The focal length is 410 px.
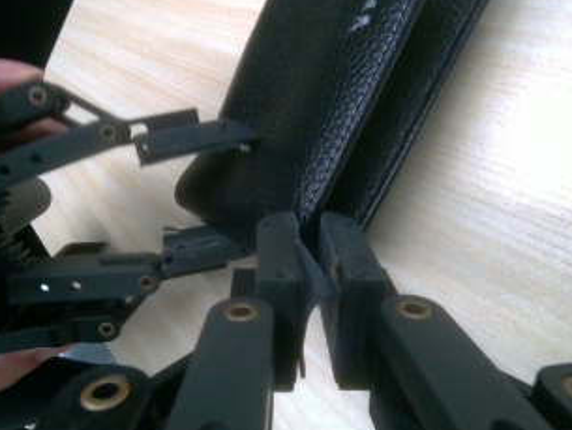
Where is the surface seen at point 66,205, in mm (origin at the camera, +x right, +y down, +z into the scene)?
(-153, -6, 276)

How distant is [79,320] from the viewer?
0.14 m

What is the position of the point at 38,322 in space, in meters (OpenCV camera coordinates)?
(-0.090, 0.039, 0.142)

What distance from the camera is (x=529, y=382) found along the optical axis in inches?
4.24

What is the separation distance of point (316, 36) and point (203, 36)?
4.89 inches

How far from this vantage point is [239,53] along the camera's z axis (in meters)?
0.20

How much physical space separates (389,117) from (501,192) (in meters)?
0.04

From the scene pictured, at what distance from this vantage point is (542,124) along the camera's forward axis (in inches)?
4.64

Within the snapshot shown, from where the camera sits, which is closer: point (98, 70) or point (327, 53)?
point (327, 53)

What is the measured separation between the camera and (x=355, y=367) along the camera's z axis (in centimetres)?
7.7

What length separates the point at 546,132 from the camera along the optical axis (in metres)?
0.12

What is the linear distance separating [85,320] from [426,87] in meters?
0.14

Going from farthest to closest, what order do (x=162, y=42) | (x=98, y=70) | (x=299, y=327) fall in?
(x=98, y=70) > (x=162, y=42) > (x=299, y=327)

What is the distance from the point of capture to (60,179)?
0.29 metres

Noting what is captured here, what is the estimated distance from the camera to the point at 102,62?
0.29 meters

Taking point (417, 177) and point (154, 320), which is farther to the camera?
point (154, 320)

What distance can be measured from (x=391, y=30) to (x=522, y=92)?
5.2 cm
